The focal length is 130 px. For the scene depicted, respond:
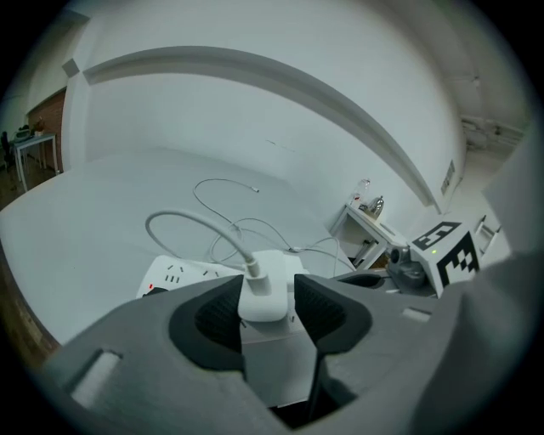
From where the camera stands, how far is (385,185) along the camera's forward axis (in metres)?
1.090

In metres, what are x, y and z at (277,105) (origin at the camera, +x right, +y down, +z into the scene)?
(0.046, -0.771, 0.735)

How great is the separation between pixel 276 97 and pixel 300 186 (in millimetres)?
703

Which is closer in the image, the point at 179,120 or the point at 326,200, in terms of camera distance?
the point at 179,120

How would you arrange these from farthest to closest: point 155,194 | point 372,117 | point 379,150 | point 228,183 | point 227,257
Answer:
point 379,150
point 372,117
point 228,183
point 155,194
point 227,257

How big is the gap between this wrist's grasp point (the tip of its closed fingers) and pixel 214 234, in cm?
16.9

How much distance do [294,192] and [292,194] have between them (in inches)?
2.03

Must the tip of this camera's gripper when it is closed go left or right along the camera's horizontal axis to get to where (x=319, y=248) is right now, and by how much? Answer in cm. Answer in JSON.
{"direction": "right", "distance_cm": 11.8}

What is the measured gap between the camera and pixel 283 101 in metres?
0.721

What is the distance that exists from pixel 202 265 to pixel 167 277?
42 mm

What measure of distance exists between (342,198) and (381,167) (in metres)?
0.531

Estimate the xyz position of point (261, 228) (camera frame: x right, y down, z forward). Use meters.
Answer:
(-0.023, 0.032, 0.308)

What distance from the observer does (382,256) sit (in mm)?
1589

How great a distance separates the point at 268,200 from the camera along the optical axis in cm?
47.7

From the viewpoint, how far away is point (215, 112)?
715 millimetres

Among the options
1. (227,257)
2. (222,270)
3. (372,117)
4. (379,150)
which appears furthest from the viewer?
(379,150)

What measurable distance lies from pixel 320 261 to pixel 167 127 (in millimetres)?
1273

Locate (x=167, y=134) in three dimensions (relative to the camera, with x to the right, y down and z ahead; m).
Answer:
(-0.795, -0.627, 0.730)

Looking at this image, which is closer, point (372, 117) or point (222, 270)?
point (222, 270)

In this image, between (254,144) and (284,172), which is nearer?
(254,144)

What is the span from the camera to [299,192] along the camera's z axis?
1065mm

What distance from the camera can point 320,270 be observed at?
247mm

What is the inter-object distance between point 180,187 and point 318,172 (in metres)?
0.973

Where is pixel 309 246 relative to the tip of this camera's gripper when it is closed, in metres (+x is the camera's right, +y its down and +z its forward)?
(0.089, 0.025, 0.199)

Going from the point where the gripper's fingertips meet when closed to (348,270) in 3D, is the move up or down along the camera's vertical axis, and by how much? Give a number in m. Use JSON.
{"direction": "down", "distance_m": 0.082}

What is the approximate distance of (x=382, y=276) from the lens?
0.403 feet

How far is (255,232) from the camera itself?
287 millimetres
